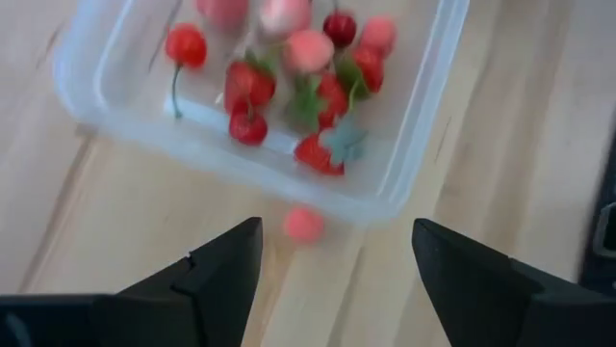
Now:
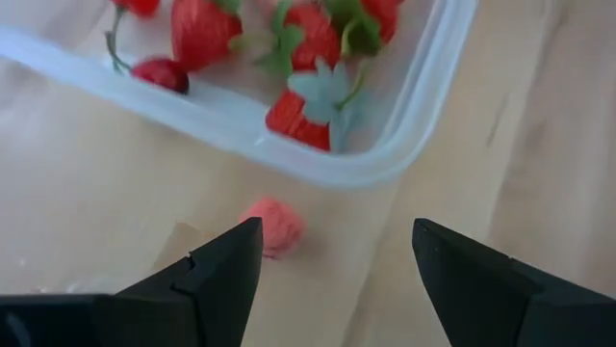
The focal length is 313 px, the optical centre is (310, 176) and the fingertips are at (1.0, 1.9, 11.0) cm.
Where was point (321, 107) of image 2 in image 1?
[338, 151]
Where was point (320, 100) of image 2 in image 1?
[338, 147]
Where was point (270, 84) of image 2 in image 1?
[296, 124]
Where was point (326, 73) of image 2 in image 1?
[340, 127]
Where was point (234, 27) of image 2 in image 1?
[272, 88]
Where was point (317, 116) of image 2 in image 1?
[336, 159]
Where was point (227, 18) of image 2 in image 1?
[268, 83]
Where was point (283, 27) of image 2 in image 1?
[312, 94]
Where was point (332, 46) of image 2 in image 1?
[343, 105]
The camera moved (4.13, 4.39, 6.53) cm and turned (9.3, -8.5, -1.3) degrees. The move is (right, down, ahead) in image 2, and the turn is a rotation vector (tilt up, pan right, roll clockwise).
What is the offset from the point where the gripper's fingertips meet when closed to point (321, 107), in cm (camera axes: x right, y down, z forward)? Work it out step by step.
Match in image 1: (338, 151)
Lens distortion: small
With the camera's turn undone = (338, 151) rotated by (-9.3, 8.5, 1.3) degrees = (386, 203)
Shift in y = 203 − 107 = 96 px
Pixels from centre = 203 − 176 = 27 px
Depth = (focal length × move down − pixels from centre × move ahead) ÷ shift = (313 × 4.39 − 27 × 6.53) ÷ 96 = (1374.07 − 176.31) ÷ 96 = 1197.76 ÷ 96 = 12.5 cm
Right of the camera = (x − centre x) × depth ÷ focal length = (321 − 310) × 12.5 ÷ 313 = 0.4 cm
Down from the camera = (y − centre y) × depth ÷ focal length = (107 − 176) × 12.5 ÷ 313 = -2.8 cm
Offset = (right, down, depth) − fingertips = (0.4, -2.8, 12.5) − (1.0, 1.9, 11.0) = (-0.6, -4.7, 1.5) cm
Between the fingers? no
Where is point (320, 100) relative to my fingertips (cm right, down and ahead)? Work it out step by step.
Match in image 1: (338, 147)
Lens distortion: small
With the camera's turn undone = (338, 147) rotated by (-9.3, 8.5, 1.3) degrees = (386, 199)
Shift in y = 199 − 100 = 99 px
Pixels from centre = 199 − 176 = 23 px
Depth = (focal length × move down − pixels from centre × move ahead) ÷ shift = (313 × 4.39 − 23 × 6.53) ÷ 99 = (1374.07 − 150.19) ÷ 99 = 1223.88 ÷ 99 = 12.4 cm
Right of the camera = (x − centre x) × depth ÷ focal length = (320 − 310) × 12.4 ÷ 313 = 0.4 cm
Down from the camera = (y − centre y) × depth ÷ focal length = (100 − 176) × 12.4 ÷ 313 = -3.0 cm
Offset = (right, down, depth) − fingertips = (0.4, -3.0, 12.4) − (1.0, 1.9, 11.0) = (-0.6, -4.9, 1.4) cm
Between the fingers? no
